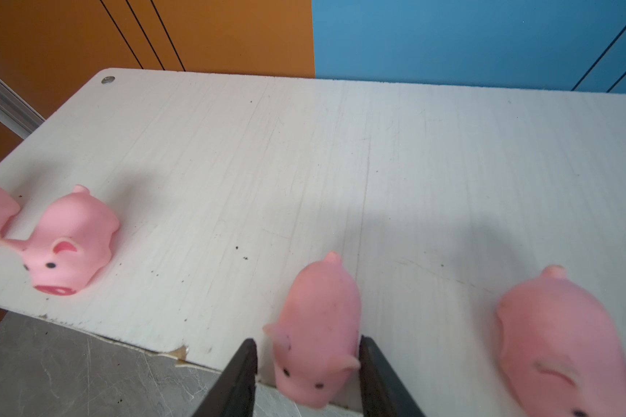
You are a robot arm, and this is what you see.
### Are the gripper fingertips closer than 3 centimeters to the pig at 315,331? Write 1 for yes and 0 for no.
1

